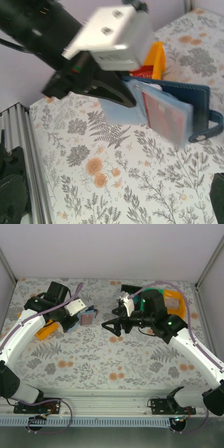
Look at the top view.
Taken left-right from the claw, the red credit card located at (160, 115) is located 0.044 metres to the right.
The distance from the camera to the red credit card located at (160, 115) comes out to 0.223 metres.
